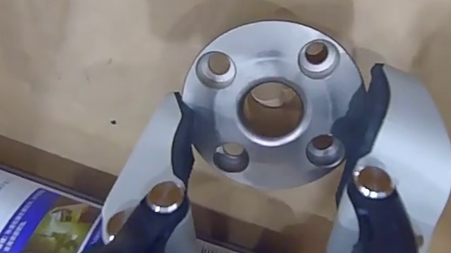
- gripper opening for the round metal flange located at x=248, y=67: 4.5 cm
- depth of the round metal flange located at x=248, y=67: 11.1 cm
